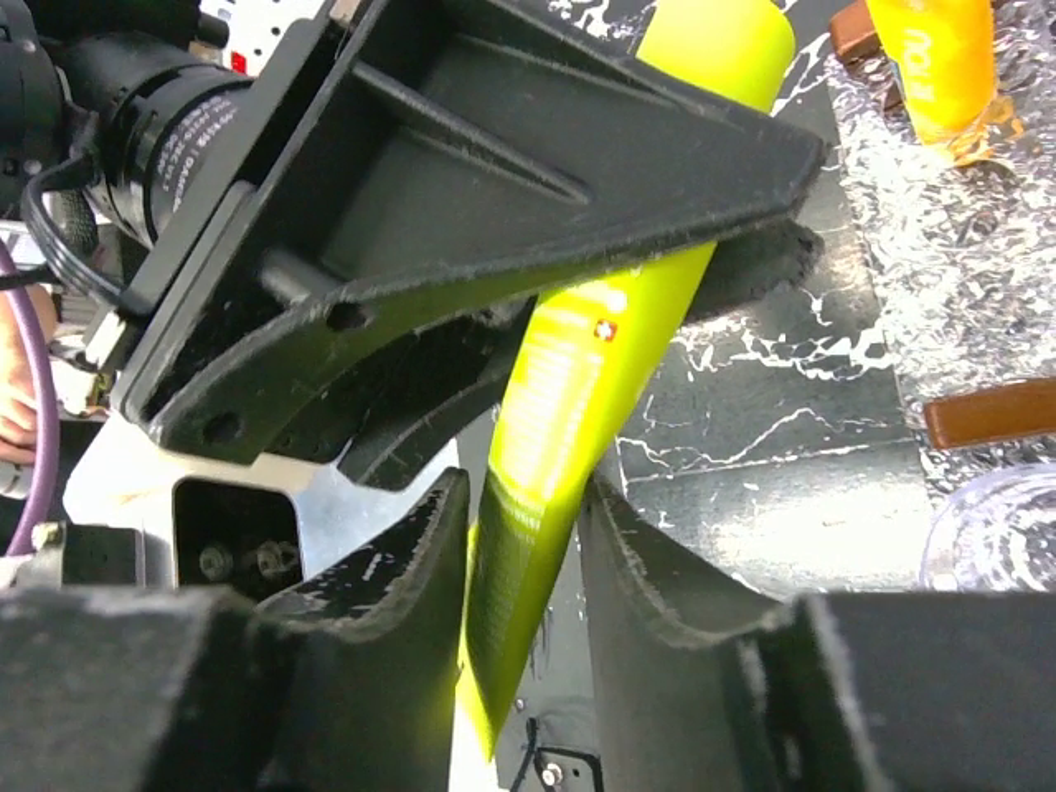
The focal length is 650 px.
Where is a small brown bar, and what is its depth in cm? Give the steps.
Location: (1017, 411)
Endpoints: (988, 390), (996, 440)
Size in the image = √((996 - 988)² + (440 - 390)²) = 51 px
True size ≈ 1.8 cm
Distance = focal length × true size / size in the image = 650 × 1.8 / 51 = 22.9 cm
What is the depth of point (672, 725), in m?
0.06
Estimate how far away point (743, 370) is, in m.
0.38
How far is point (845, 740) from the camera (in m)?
0.04
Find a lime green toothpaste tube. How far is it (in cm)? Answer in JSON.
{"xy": [599, 337], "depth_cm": 11.5}
